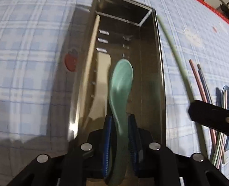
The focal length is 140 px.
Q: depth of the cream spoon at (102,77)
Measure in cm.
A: 15.2 cm.
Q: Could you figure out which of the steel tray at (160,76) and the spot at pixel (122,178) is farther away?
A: The steel tray at (160,76).
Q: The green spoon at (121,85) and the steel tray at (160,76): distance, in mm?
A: 47 mm.
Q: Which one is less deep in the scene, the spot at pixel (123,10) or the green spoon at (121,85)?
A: The green spoon at (121,85).
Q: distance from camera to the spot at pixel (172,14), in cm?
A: 27.3 cm.
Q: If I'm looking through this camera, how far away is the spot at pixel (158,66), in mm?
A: 158 mm.
